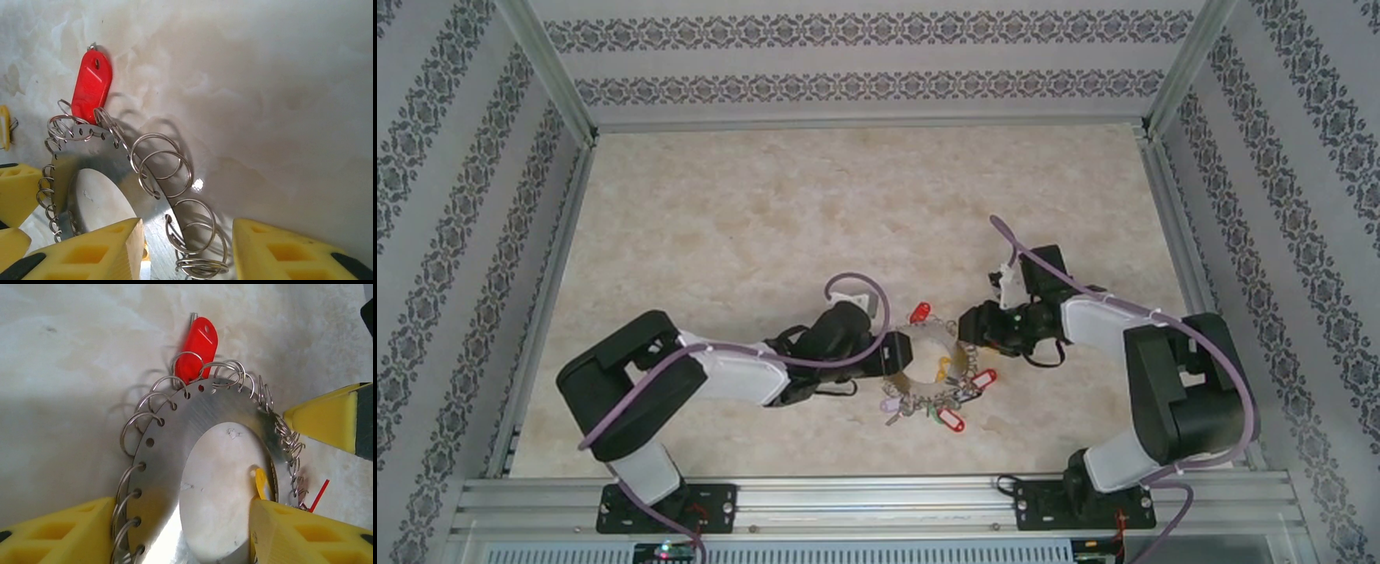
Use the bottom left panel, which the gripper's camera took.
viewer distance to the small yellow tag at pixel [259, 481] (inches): 6.2
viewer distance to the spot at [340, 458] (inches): 10.5
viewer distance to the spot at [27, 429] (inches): 3.3
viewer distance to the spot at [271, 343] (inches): 7.7
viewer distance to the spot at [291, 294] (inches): 9.0
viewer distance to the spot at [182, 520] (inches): 4.7
